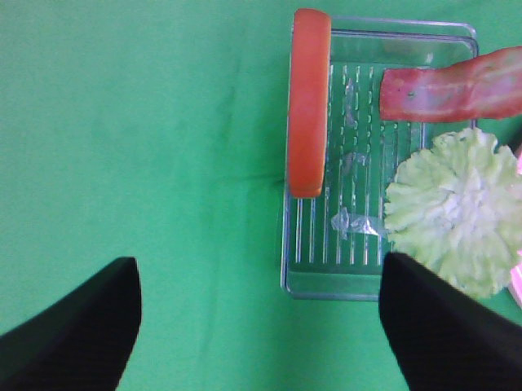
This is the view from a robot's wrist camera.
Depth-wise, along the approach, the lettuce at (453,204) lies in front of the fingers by 17cm.
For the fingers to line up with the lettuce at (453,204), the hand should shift 14cm to the right.
